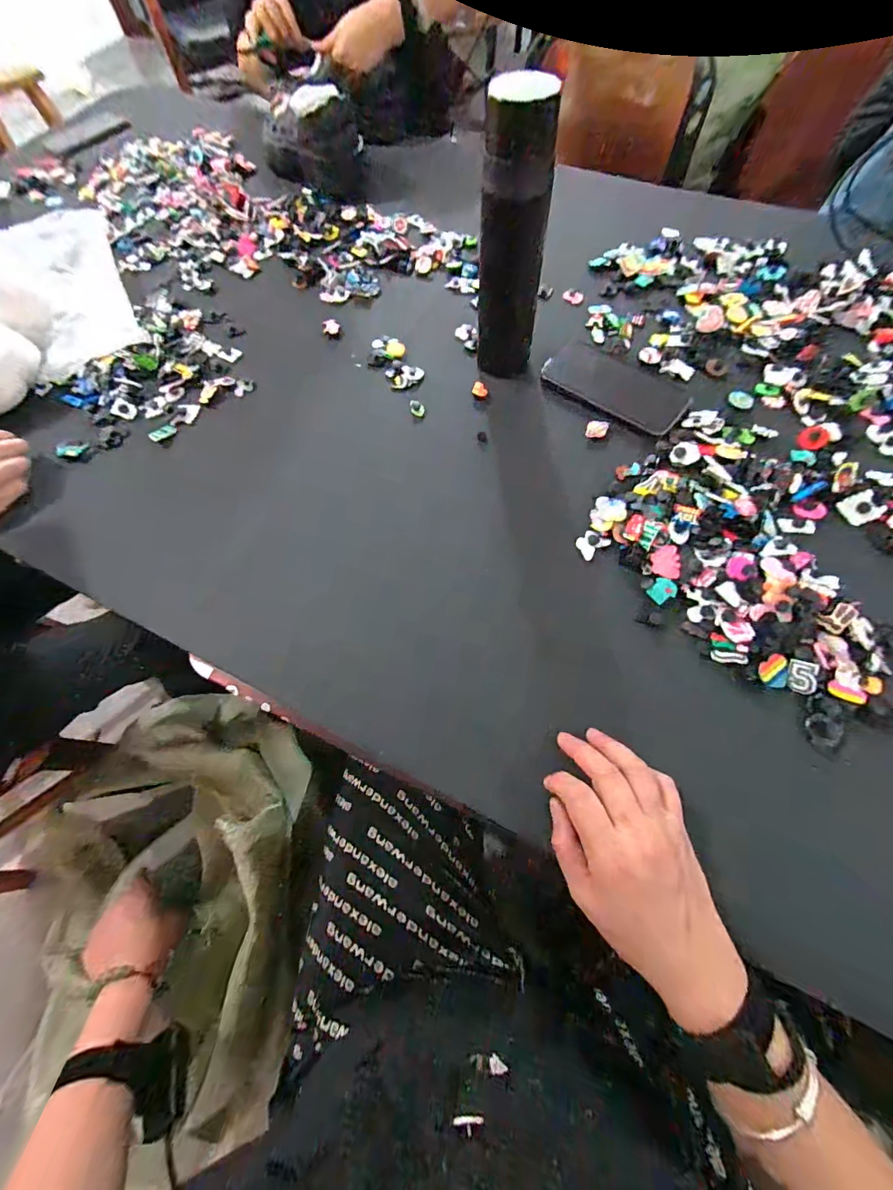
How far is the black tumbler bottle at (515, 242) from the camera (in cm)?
43.7
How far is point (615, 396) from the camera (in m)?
0.514
